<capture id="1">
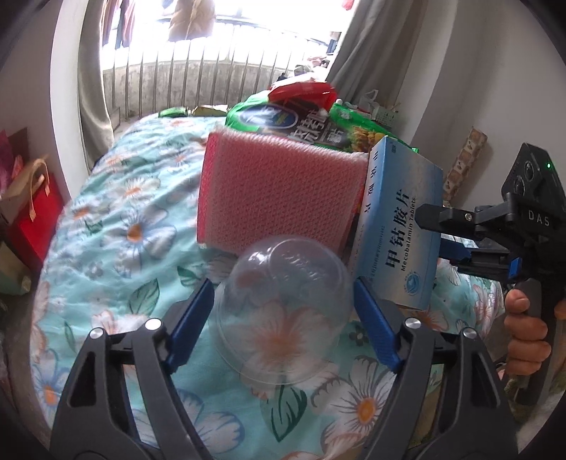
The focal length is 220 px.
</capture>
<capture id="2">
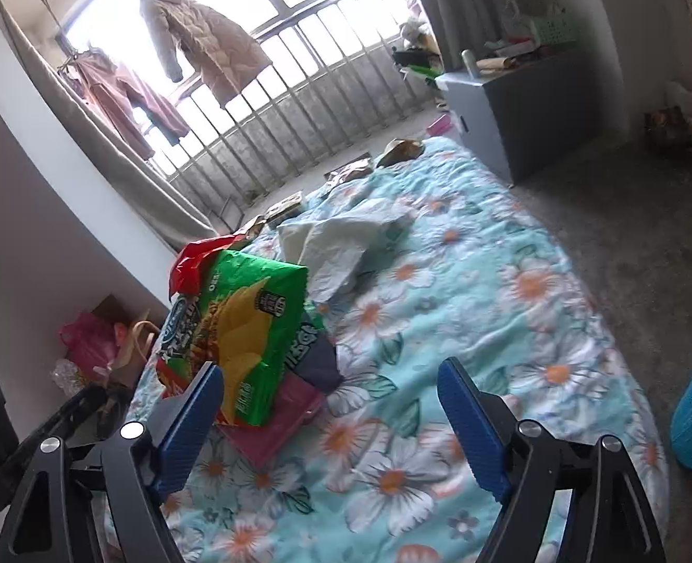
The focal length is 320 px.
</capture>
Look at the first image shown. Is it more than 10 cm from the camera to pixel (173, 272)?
Yes
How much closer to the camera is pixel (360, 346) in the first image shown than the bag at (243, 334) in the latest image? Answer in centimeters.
11.6
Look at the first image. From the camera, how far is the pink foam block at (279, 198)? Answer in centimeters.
13.3
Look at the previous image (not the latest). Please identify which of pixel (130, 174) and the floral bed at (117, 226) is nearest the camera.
floral bed at (117, 226)
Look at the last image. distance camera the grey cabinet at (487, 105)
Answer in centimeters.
88.5
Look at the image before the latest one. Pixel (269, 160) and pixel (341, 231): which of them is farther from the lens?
pixel (341, 231)
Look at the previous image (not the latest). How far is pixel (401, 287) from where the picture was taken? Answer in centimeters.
13.3
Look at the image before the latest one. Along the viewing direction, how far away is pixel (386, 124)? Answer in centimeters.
135.0
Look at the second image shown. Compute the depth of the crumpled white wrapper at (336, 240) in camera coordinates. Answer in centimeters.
34.8
